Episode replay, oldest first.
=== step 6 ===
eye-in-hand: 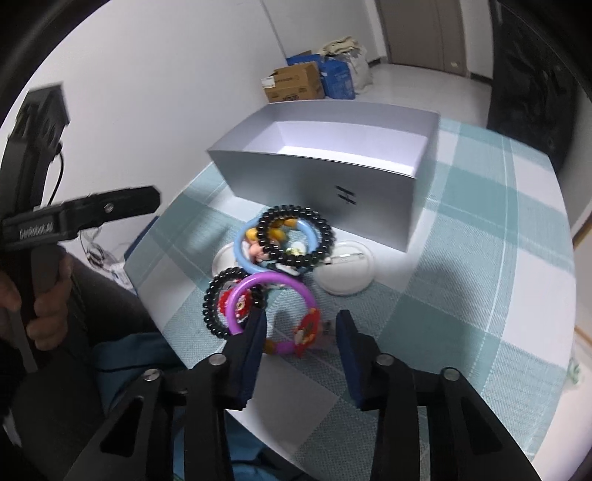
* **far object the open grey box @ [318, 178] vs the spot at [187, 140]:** The spot at [187, 140].
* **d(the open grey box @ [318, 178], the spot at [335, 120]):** 10 centimeters.
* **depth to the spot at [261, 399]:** 12 centimeters.
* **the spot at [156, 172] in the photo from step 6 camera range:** 83 centimeters.
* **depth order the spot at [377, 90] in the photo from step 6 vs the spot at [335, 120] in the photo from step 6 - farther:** The spot at [377, 90] in the photo from step 6.
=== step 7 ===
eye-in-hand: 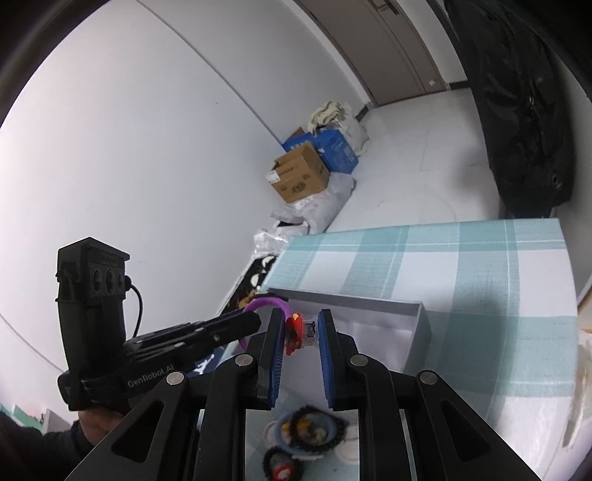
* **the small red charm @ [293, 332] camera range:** 11 centimeters.
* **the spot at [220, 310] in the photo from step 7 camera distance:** 112 centimeters.
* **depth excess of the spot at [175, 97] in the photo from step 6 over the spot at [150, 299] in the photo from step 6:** 52 centimeters.
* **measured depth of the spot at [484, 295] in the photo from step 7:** 16 centimeters.
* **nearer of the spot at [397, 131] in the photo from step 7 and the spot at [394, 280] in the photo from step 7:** The spot at [394, 280] in the photo from step 7.
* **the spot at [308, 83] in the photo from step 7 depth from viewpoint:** 144 centimeters.
